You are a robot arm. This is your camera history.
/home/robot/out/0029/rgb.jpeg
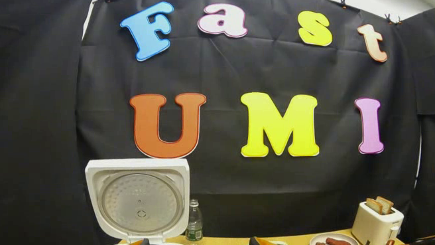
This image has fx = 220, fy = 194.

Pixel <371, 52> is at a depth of 78 centimetres.
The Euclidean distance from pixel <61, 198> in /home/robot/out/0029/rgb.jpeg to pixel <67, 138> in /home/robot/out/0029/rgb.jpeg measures 27 centimetres.
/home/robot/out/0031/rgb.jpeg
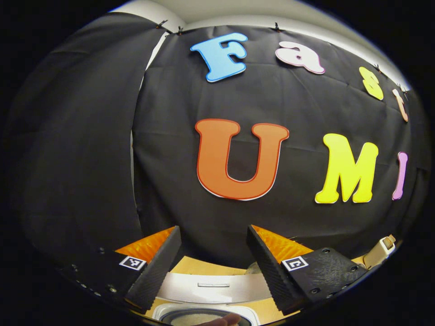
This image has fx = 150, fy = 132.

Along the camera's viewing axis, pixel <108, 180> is 39 centimetres out.
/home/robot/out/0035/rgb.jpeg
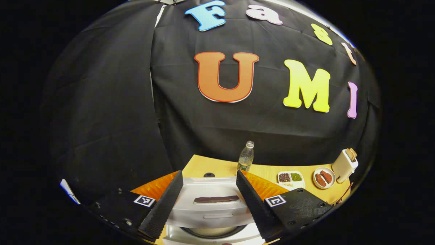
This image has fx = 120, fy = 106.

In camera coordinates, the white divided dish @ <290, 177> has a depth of 40 centimetres.
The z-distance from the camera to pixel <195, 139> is 62 centimetres.
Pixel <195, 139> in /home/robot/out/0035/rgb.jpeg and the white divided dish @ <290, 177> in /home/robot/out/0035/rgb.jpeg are 55 centimetres apart.
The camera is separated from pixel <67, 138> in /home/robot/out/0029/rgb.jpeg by 68 centimetres.
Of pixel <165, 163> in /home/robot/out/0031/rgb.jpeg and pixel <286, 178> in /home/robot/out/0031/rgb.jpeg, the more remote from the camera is pixel <165, 163> in /home/robot/out/0031/rgb.jpeg.
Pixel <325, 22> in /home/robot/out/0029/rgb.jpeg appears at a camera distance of 82 centimetres.
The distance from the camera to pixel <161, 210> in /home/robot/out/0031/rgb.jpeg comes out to 49 centimetres.
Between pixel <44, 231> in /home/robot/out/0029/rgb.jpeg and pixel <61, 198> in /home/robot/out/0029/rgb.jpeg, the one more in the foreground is pixel <44, 231> in /home/robot/out/0029/rgb.jpeg.
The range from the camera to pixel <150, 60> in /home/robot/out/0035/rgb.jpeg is 47 centimetres.
